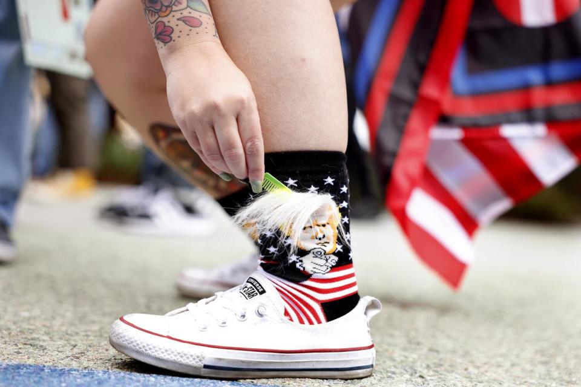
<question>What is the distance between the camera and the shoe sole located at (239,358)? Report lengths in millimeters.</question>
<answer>Relative to the camera, the shoe sole located at (239,358) sits at a depth of 832 mm.</answer>
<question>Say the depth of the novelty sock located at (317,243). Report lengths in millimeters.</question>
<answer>The range from the camera to the novelty sock located at (317,243) is 860 mm.</answer>
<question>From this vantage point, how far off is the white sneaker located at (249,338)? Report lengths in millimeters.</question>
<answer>From the viewpoint of this photo, the white sneaker located at (249,338) is 840 mm away.</answer>
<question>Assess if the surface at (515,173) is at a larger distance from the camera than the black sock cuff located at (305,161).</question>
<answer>Yep.</answer>
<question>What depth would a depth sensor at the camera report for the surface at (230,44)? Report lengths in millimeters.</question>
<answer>In camera coordinates, the surface at (230,44) has a depth of 852 mm.</answer>
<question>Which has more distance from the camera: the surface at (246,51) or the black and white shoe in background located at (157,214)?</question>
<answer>In this photo, of the black and white shoe in background located at (157,214) and the surface at (246,51), the more distant one is the black and white shoe in background located at (157,214).</answer>
